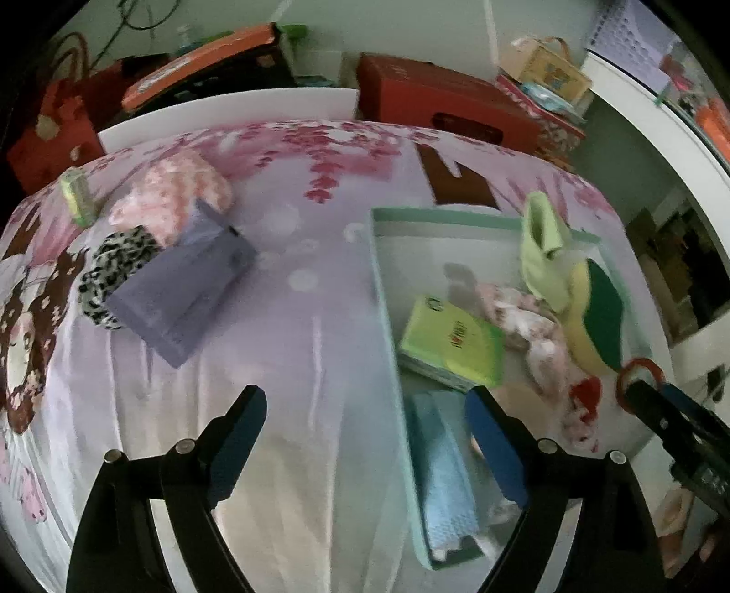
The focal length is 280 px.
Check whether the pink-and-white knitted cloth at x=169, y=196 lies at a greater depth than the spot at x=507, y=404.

yes

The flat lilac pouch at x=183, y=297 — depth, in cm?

13.7 cm

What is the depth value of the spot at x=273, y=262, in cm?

19.2 cm

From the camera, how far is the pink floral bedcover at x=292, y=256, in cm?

19.7 cm

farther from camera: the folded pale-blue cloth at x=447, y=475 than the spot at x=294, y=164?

no

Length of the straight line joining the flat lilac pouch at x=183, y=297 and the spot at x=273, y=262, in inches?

2.9 in

